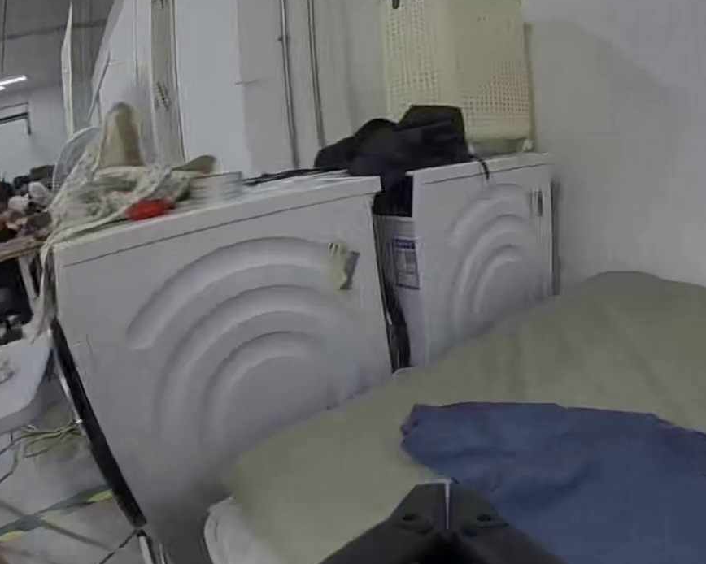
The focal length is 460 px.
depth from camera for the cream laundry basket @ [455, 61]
104.2 centimeters
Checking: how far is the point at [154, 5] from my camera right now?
219.9 centimeters
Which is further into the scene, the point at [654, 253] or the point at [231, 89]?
the point at [231, 89]
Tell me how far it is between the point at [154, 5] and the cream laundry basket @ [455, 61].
208.0 centimeters
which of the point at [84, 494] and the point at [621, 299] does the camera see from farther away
the point at [84, 494]
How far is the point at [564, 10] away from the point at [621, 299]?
89.2 centimeters
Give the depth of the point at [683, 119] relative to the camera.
94.1 centimeters
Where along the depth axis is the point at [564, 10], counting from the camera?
113.0 centimeters
